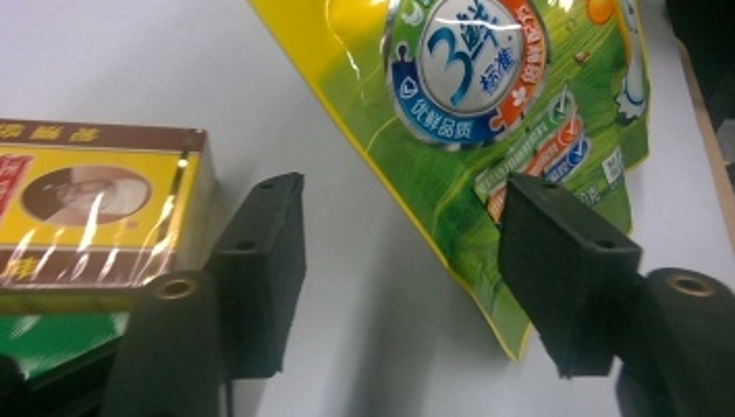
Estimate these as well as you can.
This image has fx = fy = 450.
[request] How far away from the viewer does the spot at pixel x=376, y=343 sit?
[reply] From the lens, the spot at pixel x=376, y=343 is about 0.134 meters away.
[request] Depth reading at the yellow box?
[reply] Along the camera's viewing axis, the yellow box is 0.121 meters out.
